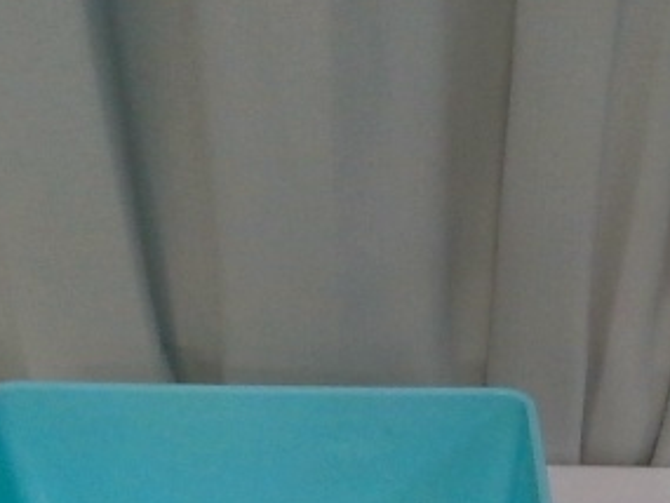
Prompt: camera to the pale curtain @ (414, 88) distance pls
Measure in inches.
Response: 16.6 in

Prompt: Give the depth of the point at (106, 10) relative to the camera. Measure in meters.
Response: 0.420 m

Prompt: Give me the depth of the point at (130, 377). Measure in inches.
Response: 19.6 in

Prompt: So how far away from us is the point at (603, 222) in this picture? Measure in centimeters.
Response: 43.3 cm

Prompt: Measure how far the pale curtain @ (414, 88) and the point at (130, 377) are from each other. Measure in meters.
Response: 0.213 m

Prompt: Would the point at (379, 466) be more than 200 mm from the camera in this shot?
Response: yes

